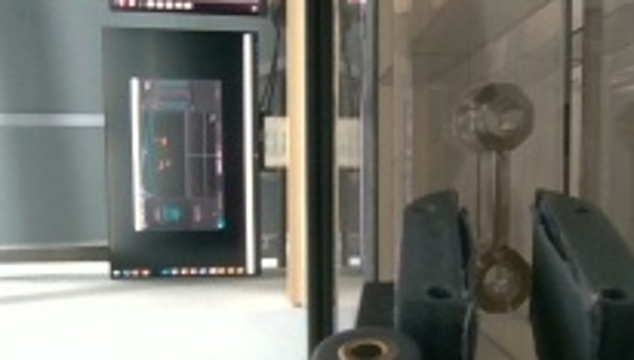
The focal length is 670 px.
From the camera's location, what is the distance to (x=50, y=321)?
1.283m

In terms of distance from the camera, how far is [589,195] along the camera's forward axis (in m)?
0.093

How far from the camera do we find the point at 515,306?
0.306 feet

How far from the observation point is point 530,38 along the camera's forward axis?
9.4cm

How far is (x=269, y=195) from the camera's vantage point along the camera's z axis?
5.682 feet

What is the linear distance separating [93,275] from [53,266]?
12.4cm

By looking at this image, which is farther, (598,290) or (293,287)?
(293,287)

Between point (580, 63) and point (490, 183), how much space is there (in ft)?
0.072

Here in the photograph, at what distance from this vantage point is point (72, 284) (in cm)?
171.5

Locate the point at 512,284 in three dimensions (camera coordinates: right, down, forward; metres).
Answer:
(0.028, 0.015, 0.093)

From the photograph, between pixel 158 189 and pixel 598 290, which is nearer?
pixel 598 290

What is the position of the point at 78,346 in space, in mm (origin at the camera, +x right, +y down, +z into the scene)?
(-425, 304, 1285)

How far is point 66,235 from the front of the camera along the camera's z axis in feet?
6.224

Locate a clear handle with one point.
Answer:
(497, 201)

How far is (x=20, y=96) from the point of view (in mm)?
1882

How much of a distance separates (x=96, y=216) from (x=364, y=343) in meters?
1.908

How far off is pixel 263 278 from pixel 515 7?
166.0 centimetres

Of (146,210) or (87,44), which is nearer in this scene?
(146,210)
